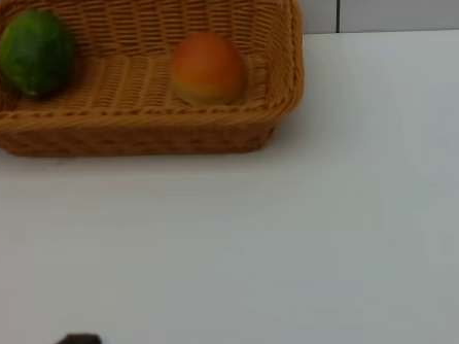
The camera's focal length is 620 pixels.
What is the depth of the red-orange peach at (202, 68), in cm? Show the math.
Physical span ≈ 6.6 cm
Edge pixels: (171, 68), (245, 68)
Span in the image = 245 - 171 = 74 px
Distance from the camera = focal length × physical span / span in the image = 620 × 6.6 / 74 = 55.3 cm
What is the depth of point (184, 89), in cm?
55.2
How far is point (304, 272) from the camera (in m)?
0.452
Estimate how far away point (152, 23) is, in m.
0.616
